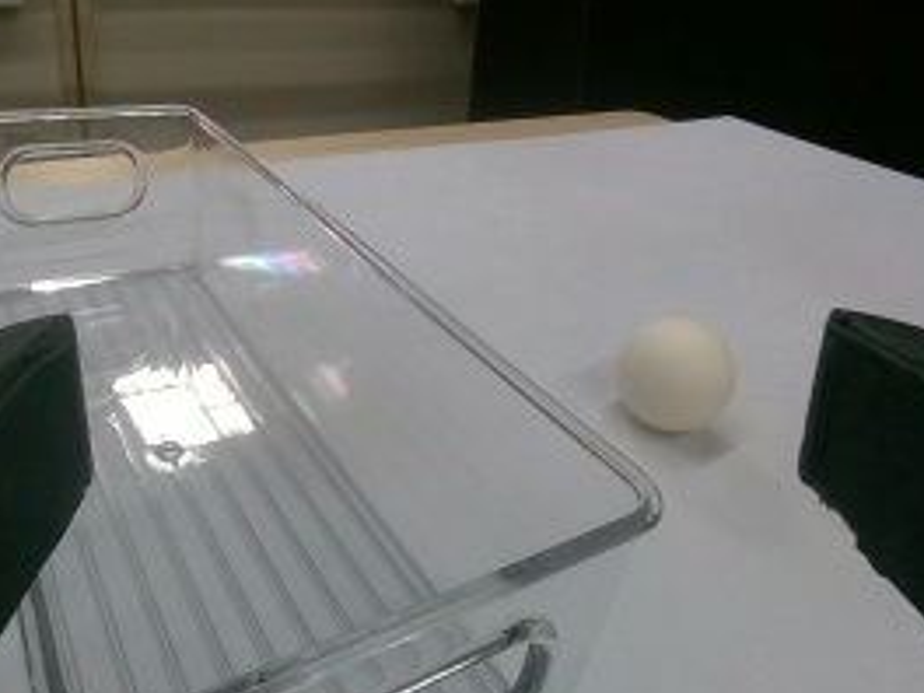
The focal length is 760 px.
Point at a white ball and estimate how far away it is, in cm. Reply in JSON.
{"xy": [673, 365], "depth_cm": 25.2}
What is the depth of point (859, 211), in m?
0.507
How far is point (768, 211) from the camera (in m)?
0.490
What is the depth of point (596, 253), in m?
0.406
